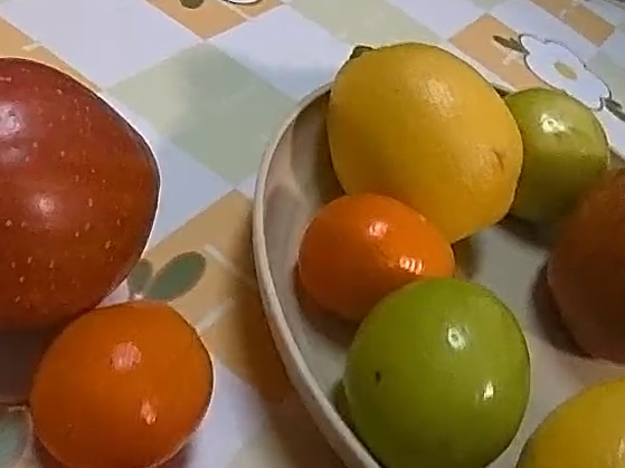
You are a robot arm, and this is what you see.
(1) Sweeping your gaze from the left side of the picture, which of the red apple or the mandarin located at <122, 388> would you notice later?
(1) the red apple
(2) the mandarin
Solution: (2) the mandarin
(2) If a strip of tape covers one side edge of the picture far enough to hide the mandarin located at <122, 388> but not the red apple, which edge is it on: left or right?
(1) right
(2) left
Solution: (1) right
(3) Trimming the image from the bottom edge upward, which of the mandarin located at <122, 388> or the red apple stays visible longer?
(1) the mandarin
(2) the red apple
Solution: (2) the red apple
